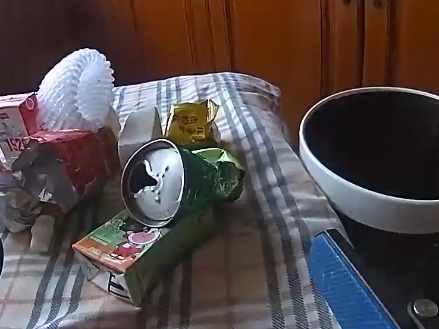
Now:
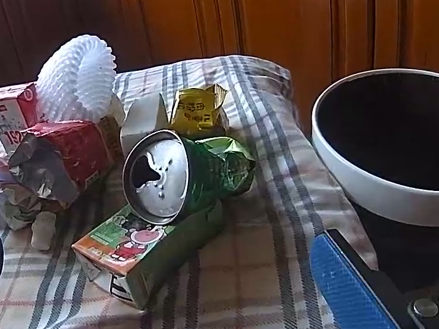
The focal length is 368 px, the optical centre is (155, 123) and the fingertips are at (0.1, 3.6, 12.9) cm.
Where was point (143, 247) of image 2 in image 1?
[140, 247]
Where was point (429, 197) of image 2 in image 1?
[409, 206]
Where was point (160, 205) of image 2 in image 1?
[157, 209]
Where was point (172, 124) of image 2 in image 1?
[167, 136]
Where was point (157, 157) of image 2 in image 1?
[154, 164]
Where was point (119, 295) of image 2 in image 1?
[116, 293]
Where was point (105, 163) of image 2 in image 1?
[103, 171]
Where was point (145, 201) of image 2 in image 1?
[142, 205]
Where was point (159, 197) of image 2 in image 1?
[155, 201]
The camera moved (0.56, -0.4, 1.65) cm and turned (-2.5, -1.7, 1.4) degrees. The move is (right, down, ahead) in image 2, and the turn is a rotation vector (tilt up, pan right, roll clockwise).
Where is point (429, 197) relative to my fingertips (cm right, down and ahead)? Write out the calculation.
Match in image 1: (409, 206)
Lens distortion: significant, but it mostly cancels in the depth
With the camera's turn undone = (409, 206) rotated by (2.5, 1.7, -1.4) degrees = (425, 184)
Disparity in y = 184 - 197 = -13 px
Pixels from centre = 184 - 123 = 61 px
Depth = (focal length * move down - pixels from centre * move ahead) / disparity = (368 * (-0.4) - 61 * 1.65) / (-13) = (-147.2 - 100.65) / (-13) = -247.85 / (-13) = 19.1 cm
Right of the camera ~ 18.3 cm
Down from the camera ~ 4.9 cm
Offset = (right, down, depth) - fingertips = (18.3, 4.9, 19.1) - (0.1, 3.6, 12.9) = (18.2, 1.3, 6.2) cm
Is that point where the fingertips would close? no
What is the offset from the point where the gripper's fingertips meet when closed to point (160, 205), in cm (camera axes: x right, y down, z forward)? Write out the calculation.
Match in image 1: (157, 209)
Lens distortion: small
With the camera's turn undone = (157, 209) rotated by (2.5, 1.7, -1.4) degrees = (170, 192)
Disparity in y = 192 - 205 = -13 px
Pixels from centre = 192 - 123 = 69 px
Depth = (focal length * move down - pixels from centre * move ahead) / disparity = (368 * (-0.4) - 69 * 1.65) / (-13) = (-147.2 - 113.85) / (-13) = -261.05 / (-13) = 20.1 cm
Right of the camera = (x - centre x) * depth / focal length = (160 - 155) * 20.1 / 368 = 0.3 cm
Down from the camera = (y - centre y) * depth / focal length = (205 - 123) * 20.1 / 368 = 4.5 cm
Offset = (right, down, depth) - fingertips = (0.3, 4.5, 20.1) - (0.1, 3.6, 12.9) = (0.2, 0.9, 7.2) cm
Is that point where the fingertips would close? no
